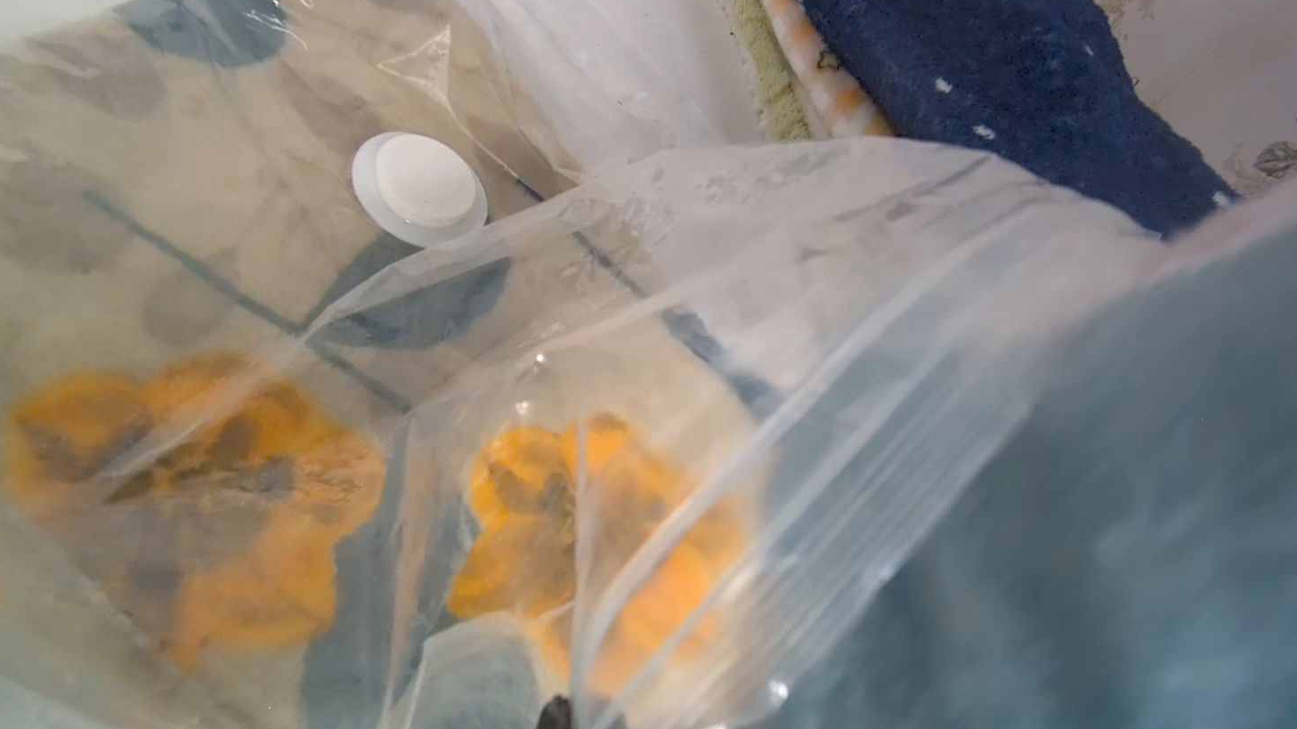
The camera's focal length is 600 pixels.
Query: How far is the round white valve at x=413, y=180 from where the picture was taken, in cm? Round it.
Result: Around 25 cm.
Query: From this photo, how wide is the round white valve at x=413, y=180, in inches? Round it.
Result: Probably around 2 in.
